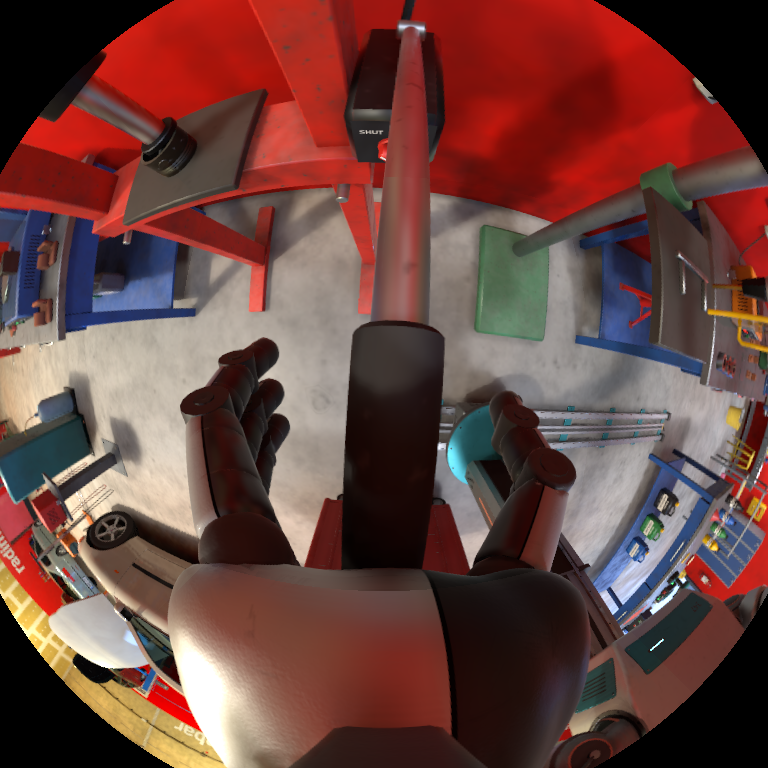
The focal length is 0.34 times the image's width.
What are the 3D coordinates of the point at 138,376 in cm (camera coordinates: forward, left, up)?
(128.8, 173.2, 5.3)

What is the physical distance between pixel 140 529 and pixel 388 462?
3.548m

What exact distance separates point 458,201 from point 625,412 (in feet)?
5.850

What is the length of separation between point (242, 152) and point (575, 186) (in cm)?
117.9

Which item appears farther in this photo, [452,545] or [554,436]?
[554,436]

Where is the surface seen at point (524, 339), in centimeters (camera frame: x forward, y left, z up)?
(123.7, -73.7, 23.4)

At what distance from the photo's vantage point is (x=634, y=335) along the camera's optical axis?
3.337ft

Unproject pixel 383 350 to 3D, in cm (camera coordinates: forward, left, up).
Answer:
(6.5, 0.0, 0.8)

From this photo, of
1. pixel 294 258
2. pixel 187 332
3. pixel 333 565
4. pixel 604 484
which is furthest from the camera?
pixel 604 484

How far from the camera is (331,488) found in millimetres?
1449

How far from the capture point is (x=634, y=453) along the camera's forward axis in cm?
143.3

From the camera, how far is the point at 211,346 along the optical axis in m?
1.248

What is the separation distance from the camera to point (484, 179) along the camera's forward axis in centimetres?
83.9

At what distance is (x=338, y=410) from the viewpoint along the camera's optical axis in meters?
1.331

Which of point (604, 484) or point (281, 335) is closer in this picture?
point (281, 335)

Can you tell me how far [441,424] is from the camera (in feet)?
4.329

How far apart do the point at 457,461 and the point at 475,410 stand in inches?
9.86

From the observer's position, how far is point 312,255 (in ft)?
3.752

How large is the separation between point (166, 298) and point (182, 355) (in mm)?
394

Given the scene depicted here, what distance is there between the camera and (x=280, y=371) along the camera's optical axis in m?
1.282

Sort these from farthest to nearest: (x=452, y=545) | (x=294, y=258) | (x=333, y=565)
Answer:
(x=294, y=258), (x=452, y=545), (x=333, y=565)

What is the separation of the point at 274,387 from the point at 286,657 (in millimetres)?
122

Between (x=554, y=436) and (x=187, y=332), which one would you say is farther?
(x=554, y=436)
